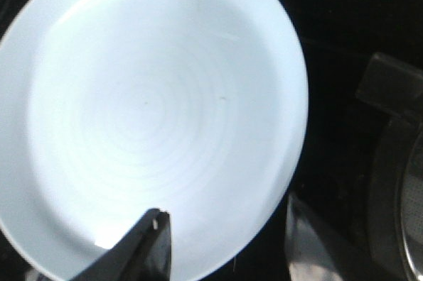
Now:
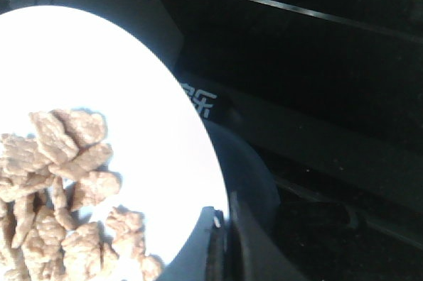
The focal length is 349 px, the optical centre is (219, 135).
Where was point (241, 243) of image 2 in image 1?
on the gripper
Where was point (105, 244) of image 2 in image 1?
out of view
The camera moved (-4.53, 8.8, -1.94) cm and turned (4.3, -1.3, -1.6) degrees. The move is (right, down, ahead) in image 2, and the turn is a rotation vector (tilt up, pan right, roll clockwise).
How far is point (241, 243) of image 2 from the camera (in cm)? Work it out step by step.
Same point in image 1: it moves with the camera, so can't triangulate
Depth by eye ≈ 8.7 cm
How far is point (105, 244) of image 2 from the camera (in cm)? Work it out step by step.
Same point in image 1: out of view, so can't triangulate
Depth by eye ≈ 13.8 cm
